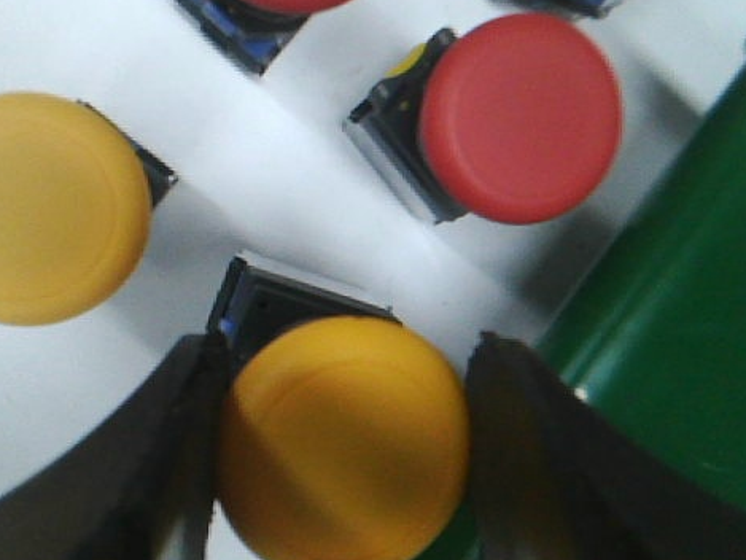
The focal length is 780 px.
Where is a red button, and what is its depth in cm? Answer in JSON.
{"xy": [522, 110], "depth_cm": 14.3}
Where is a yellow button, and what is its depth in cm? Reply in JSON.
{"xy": [26, 190], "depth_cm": 12.7}
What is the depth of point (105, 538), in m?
0.07
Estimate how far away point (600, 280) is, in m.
0.16
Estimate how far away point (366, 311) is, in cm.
17.9
